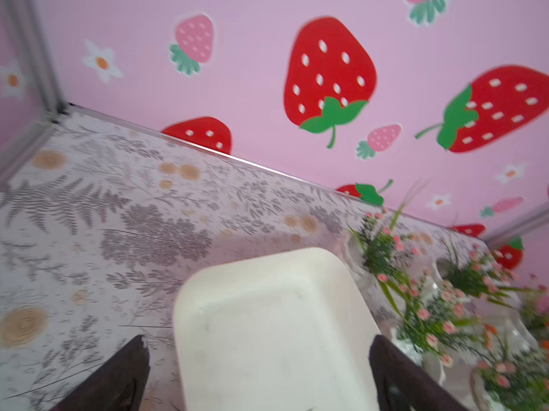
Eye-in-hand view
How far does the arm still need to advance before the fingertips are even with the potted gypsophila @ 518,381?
10.3 cm.
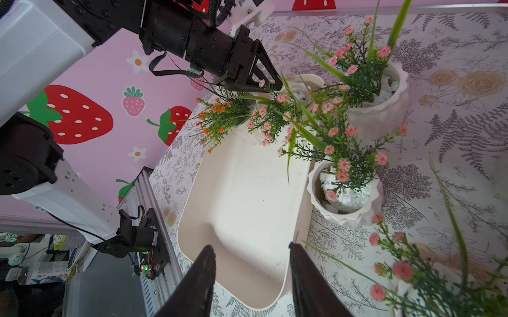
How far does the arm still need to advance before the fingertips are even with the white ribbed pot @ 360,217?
10.0 cm.
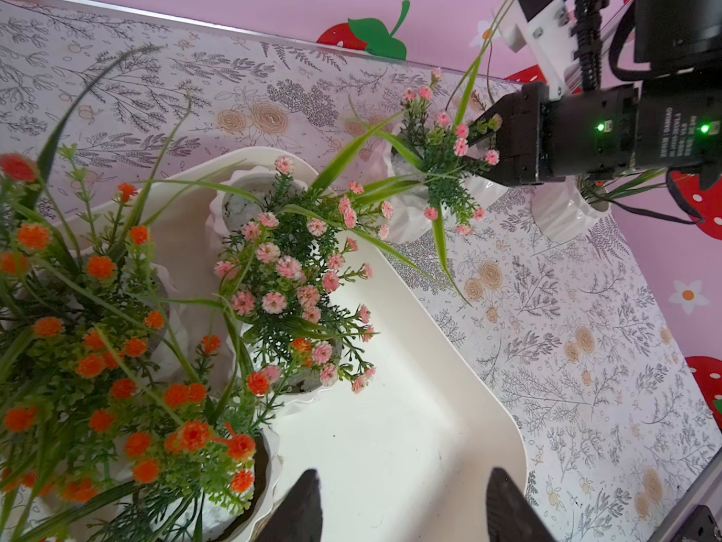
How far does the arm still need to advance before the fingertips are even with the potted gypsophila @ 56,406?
4.2 cm.
